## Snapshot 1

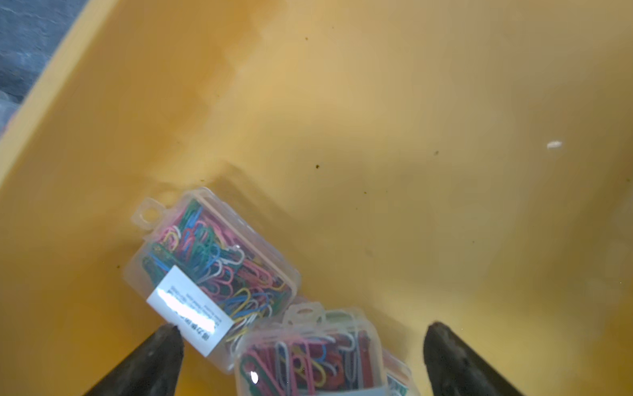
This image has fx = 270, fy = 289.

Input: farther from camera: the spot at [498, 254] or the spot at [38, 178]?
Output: spot at [498, 254]
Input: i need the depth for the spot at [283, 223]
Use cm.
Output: 14.2
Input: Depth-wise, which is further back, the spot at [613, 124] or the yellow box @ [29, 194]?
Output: spot at [613, 124]
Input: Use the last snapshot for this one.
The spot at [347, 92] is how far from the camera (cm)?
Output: 14.2
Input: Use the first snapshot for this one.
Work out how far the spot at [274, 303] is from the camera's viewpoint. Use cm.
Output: 12.5
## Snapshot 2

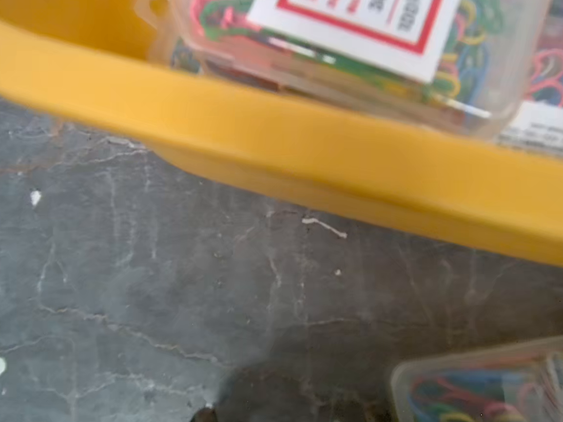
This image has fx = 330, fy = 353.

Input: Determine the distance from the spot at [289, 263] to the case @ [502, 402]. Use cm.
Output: 6.5
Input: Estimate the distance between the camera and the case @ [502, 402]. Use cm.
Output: 7.4
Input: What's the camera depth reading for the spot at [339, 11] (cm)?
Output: 6.3
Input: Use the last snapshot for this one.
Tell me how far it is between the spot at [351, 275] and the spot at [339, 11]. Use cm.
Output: 6.9
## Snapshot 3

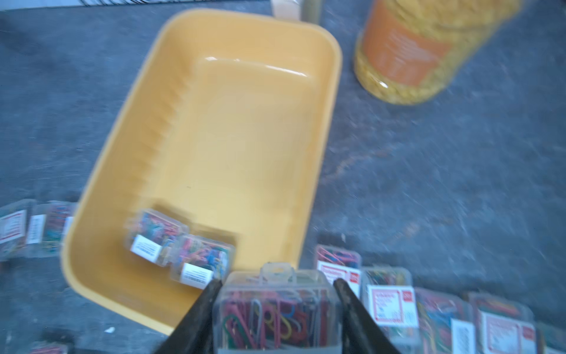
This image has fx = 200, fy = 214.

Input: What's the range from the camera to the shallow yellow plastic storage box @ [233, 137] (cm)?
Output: 29.9
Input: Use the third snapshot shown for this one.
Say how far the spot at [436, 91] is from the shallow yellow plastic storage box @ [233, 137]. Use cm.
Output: 28.7
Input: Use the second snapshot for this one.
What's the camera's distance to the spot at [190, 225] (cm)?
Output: 11.2
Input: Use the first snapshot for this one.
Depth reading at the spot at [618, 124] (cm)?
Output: 15.2
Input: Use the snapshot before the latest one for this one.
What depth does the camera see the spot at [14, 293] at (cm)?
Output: 11.0
